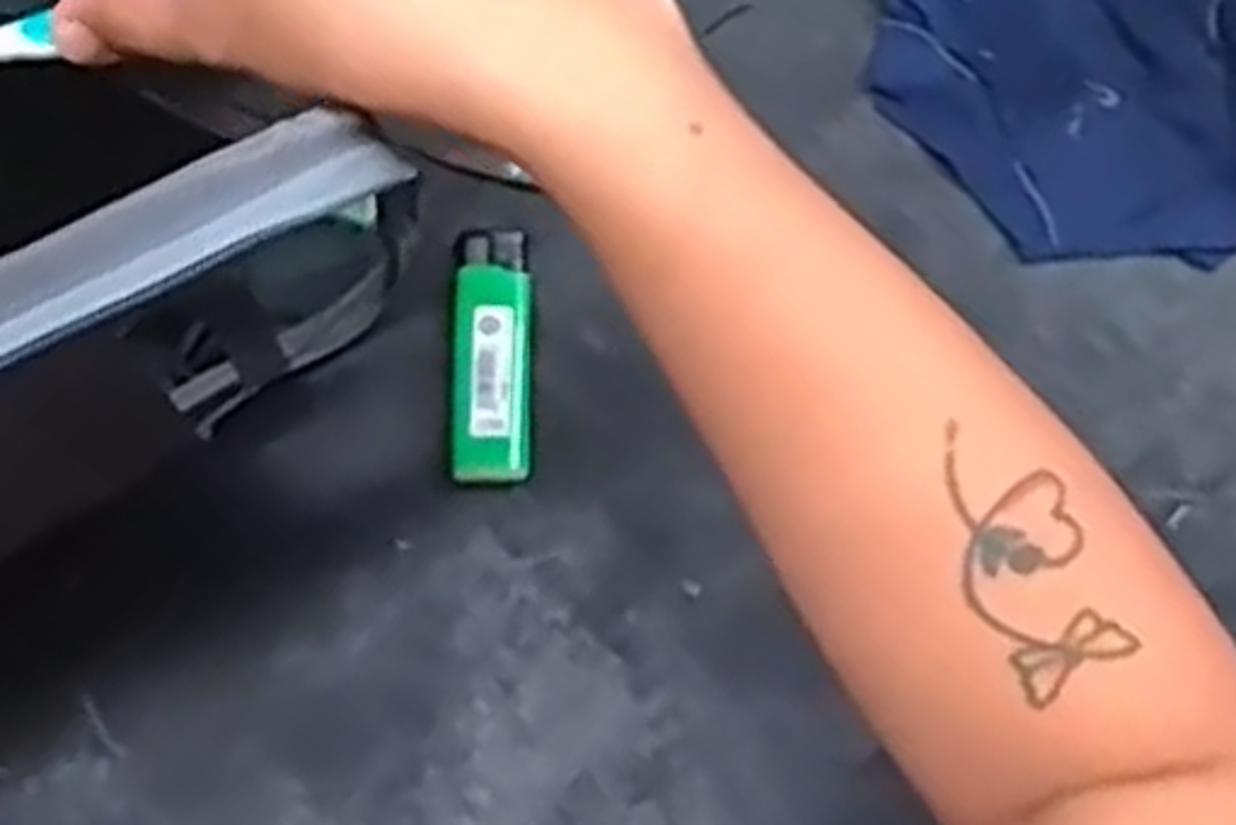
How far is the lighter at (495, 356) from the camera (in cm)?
51.6
